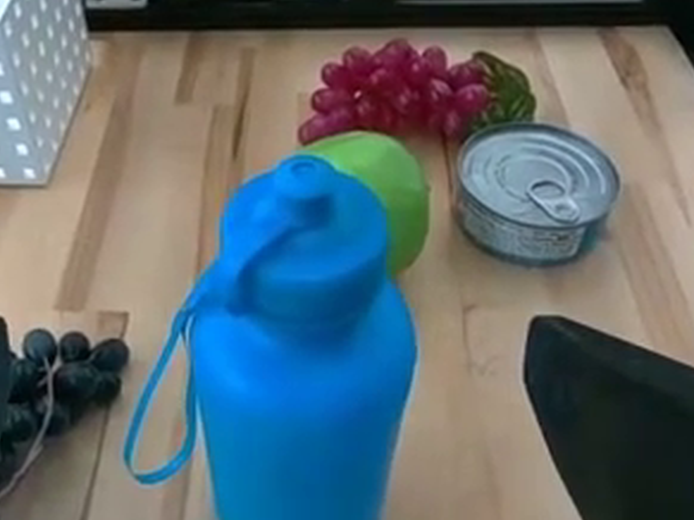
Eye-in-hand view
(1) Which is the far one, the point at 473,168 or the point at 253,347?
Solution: the point at 473,168
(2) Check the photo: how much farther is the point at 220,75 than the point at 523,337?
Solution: around 14.0 centimeters
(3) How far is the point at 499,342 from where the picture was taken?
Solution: around 41.5 centimeters
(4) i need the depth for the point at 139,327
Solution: around 40.4 centimeters
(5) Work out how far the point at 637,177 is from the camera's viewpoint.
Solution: around 50.4 centimeters
